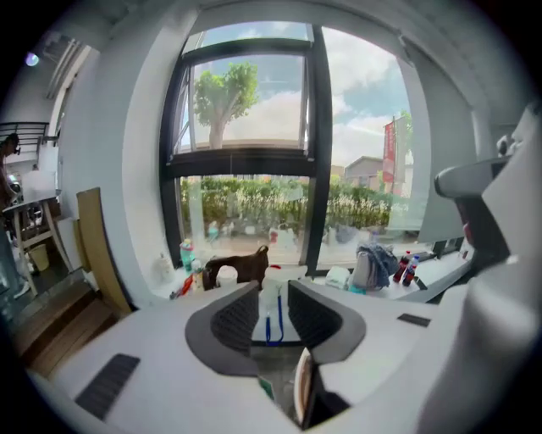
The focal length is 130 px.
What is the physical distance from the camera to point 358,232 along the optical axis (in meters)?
0.840

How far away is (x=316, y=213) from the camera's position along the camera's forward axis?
0.642 metres

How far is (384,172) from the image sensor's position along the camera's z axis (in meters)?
0.660

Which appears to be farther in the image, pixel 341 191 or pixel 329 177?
pixel 341 191

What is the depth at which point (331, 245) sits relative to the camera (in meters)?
0.885

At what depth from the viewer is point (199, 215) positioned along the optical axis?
864 millimetres

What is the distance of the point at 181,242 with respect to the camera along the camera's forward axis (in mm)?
810

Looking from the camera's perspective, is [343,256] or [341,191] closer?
[341,191]

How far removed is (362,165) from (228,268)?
0.949m

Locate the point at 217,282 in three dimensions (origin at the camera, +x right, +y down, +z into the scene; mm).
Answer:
(-239, 287, 513)

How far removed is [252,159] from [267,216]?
37.7 centimetres

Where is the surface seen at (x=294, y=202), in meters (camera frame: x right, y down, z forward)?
(0.150, -0.105, 0.802)

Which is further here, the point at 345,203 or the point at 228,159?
the point at 345,203

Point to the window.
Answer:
[253,143]

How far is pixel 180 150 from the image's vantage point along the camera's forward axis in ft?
2.176

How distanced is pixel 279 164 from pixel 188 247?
655mm

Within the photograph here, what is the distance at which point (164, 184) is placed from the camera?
0.622m

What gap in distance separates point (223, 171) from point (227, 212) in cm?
30.4
